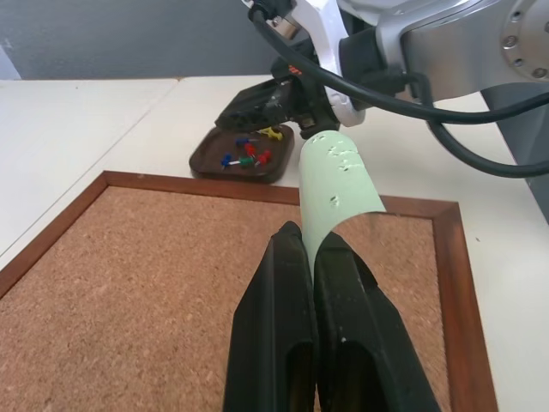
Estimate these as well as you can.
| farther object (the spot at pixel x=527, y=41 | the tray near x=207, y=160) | the tray near x=207, y=160 |
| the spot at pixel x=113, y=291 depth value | 20.5 centimetres |
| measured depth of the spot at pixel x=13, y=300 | 20.8 centimetres |
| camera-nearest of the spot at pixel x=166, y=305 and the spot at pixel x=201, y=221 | the spot at pixel x=166, y=305 |
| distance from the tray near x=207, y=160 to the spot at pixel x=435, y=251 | 20.6 centimetres |
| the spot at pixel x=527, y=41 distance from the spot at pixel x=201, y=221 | 22.0 centimetres |
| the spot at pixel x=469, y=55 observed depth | 18.5 centimetres |
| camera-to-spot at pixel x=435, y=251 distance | 21.2 centimetres |
